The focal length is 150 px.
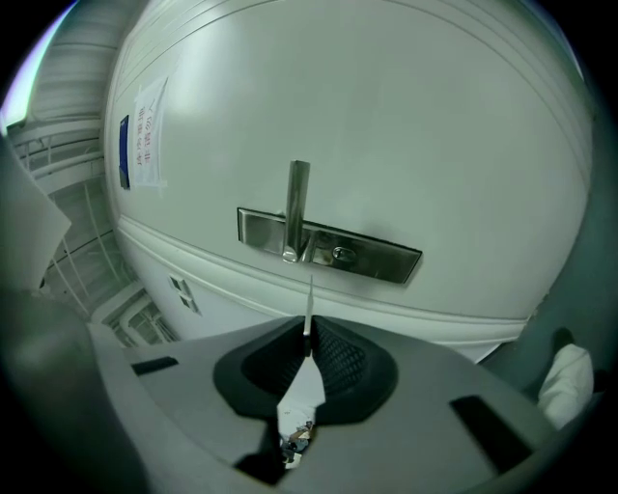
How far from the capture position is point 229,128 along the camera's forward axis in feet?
0.626

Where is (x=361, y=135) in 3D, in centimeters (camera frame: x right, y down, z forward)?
(7.0, -14.9, 16.4)

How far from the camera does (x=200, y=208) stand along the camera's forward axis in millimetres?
275

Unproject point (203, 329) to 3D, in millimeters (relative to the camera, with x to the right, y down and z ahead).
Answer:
(-577, 457, 617)

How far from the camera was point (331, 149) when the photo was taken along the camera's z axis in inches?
7.13

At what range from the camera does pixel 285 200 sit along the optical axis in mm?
228

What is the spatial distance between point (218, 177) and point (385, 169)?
11.19 inches

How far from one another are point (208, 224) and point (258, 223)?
14.5 cm

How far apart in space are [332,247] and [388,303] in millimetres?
184

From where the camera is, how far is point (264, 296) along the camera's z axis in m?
0.322

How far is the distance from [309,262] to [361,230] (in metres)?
0.112

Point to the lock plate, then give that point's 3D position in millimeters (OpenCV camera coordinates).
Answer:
[377, 258], at (110, 22, 227)

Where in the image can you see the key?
(309, 302)

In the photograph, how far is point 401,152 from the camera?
16.1 cm

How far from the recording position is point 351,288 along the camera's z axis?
277 mm

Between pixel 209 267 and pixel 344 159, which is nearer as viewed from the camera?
pixel 344 159

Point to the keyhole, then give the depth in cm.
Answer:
(338, 254), 23.8 cm

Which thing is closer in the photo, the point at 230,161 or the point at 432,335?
the point at 230,161

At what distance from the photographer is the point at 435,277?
0.225 m
